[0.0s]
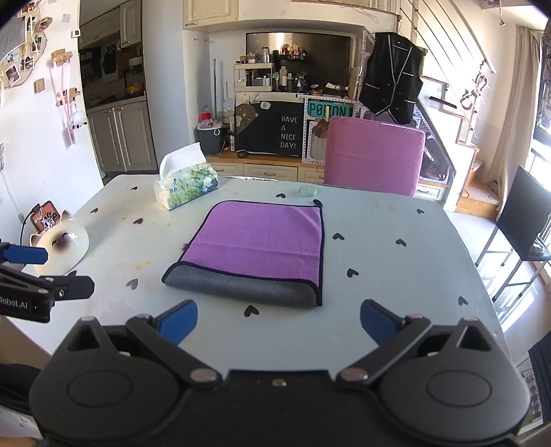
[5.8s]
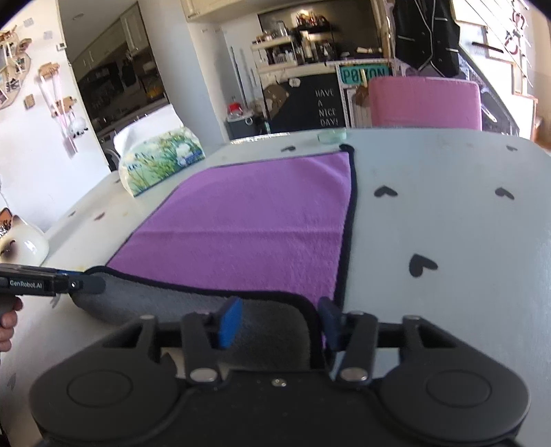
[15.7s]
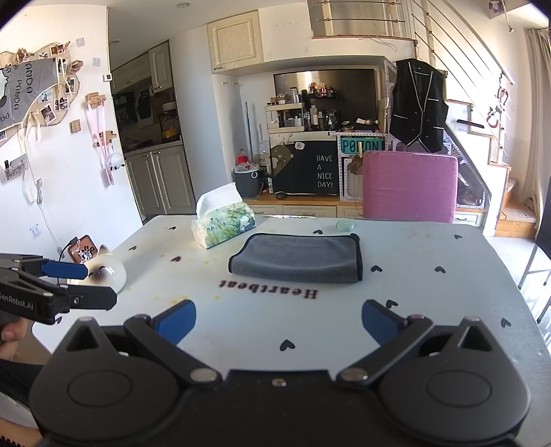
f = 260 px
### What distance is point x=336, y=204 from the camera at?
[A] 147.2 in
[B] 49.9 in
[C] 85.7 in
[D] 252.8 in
[C]

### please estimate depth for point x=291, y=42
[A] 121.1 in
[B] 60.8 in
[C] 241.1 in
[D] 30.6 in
[B]

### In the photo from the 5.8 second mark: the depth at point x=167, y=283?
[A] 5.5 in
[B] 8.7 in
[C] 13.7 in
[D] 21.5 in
[B]

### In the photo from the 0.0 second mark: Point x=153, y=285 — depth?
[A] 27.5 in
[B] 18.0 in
[B]

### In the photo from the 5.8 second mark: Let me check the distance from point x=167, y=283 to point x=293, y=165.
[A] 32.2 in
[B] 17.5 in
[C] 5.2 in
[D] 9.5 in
[D]

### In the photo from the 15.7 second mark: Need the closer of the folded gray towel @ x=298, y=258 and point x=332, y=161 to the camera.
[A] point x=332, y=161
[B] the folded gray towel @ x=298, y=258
[B]

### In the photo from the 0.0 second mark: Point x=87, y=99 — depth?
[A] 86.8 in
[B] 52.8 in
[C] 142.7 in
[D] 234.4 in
[A]

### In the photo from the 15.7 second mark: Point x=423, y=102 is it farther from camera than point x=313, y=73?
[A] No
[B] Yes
[A]

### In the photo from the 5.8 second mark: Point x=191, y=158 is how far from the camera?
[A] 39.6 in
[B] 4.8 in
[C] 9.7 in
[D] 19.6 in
[D]

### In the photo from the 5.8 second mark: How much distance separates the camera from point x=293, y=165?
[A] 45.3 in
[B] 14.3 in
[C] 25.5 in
[B]

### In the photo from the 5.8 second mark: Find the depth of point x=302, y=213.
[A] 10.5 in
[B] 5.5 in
[A]

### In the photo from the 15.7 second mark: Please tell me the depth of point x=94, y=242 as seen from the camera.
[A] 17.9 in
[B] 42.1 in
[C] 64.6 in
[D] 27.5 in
[B]

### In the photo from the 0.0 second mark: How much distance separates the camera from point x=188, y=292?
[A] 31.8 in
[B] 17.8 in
[B]

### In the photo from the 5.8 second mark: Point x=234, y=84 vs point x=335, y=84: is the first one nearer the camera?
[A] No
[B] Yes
[A]

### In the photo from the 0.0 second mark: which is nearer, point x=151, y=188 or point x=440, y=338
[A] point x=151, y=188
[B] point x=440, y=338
[B]

